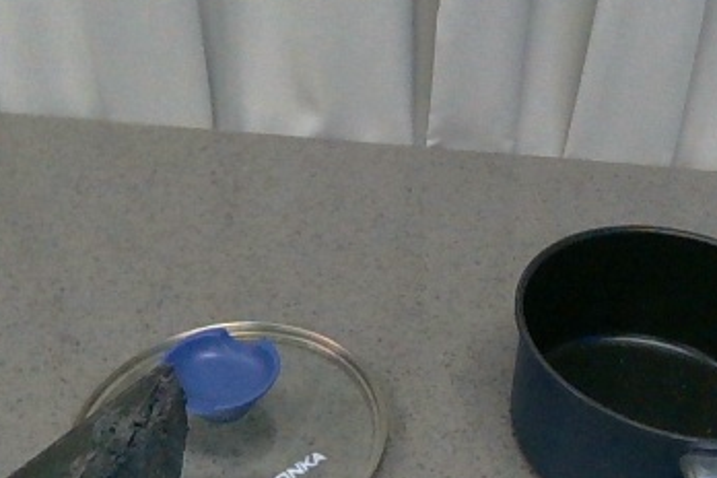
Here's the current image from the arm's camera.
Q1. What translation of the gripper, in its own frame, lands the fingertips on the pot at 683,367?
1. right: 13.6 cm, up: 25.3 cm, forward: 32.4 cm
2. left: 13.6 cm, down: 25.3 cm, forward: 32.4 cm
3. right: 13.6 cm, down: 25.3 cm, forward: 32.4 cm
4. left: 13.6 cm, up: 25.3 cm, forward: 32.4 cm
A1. 3

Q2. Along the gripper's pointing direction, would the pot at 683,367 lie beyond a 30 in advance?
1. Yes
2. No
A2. 2

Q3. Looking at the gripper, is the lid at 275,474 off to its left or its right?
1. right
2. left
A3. 2

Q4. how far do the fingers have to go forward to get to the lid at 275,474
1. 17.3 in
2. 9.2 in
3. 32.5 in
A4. 2

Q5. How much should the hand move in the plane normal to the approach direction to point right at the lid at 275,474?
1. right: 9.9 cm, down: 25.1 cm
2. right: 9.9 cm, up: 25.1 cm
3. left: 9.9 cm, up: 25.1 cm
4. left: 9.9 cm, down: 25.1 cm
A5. 4

